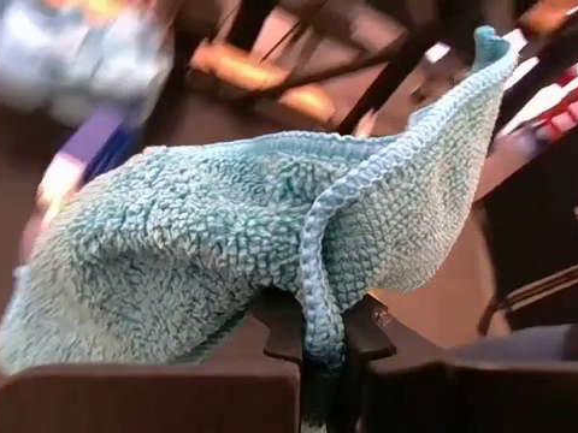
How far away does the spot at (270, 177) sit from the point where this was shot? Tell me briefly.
The depth is 97 mm.

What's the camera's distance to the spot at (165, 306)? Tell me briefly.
It's roughly 101 mm from the lens.

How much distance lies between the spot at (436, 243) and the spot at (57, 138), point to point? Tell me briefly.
About 566 mm.

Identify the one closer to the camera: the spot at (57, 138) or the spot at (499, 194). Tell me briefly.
The spot at (57, 138), I think.

